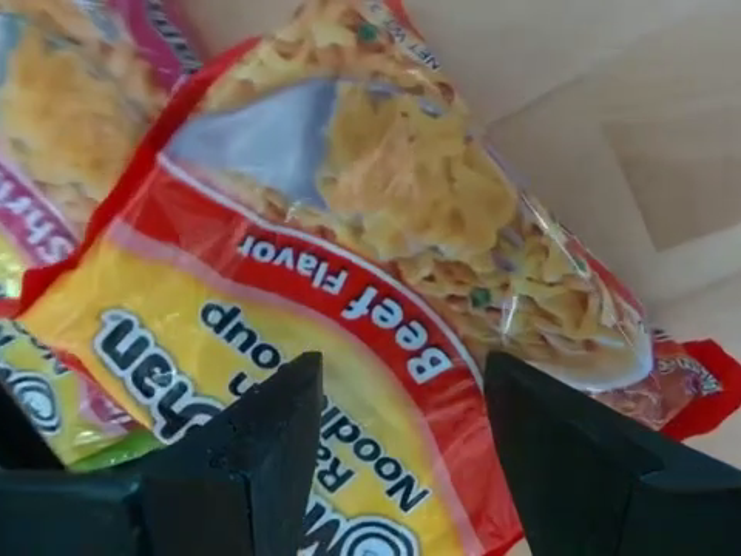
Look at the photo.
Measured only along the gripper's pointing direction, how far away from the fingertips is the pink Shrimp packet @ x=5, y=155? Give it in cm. 3.6
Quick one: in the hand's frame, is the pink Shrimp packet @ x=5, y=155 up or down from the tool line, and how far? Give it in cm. 4.3 up
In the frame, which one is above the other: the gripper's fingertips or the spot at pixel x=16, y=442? the gripper's fingertips
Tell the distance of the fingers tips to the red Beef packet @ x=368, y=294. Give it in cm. 1.8
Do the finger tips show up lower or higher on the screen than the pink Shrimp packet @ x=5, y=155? lower
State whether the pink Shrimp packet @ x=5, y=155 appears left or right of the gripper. left
